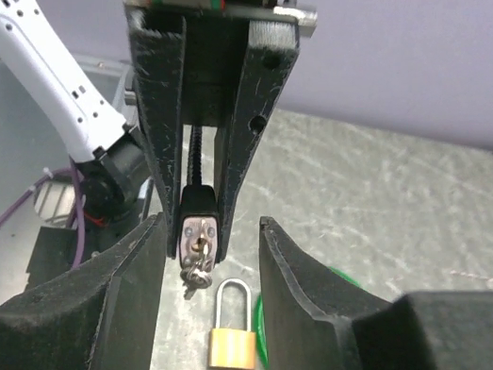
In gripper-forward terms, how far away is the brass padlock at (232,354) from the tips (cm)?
About 6.9 centimeters along the axis.
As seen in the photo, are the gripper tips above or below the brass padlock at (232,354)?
The gripper tips appear above the brass padlock at (232,354) in the photo.
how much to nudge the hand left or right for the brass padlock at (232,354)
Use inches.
Looks like 0.5 inches to the right.
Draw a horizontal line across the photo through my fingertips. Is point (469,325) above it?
No.
